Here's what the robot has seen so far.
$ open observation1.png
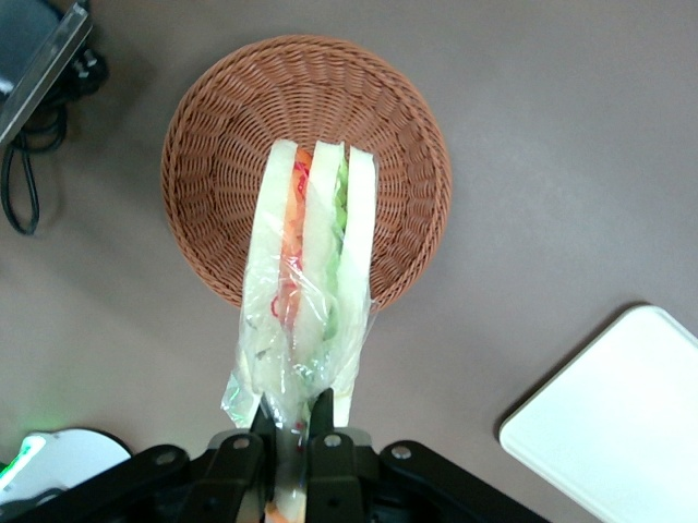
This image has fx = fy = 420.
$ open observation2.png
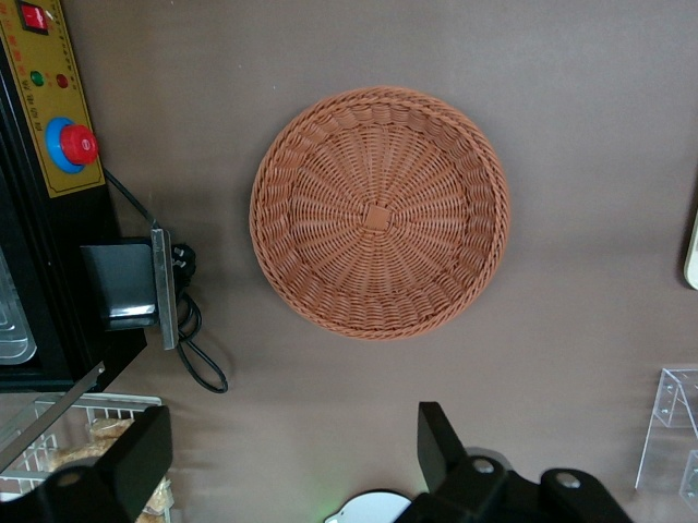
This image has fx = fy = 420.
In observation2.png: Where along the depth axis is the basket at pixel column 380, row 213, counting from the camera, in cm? 51.3
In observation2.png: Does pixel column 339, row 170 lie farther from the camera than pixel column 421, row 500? yes
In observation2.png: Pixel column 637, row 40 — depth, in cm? 45.5
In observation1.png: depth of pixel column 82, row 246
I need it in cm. 51.3
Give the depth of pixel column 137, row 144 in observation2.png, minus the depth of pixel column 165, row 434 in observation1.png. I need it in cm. -8.2
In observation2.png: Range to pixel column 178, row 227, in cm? 54.8
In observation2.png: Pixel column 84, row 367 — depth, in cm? 48.1
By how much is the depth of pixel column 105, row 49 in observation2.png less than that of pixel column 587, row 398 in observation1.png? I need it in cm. 7.2
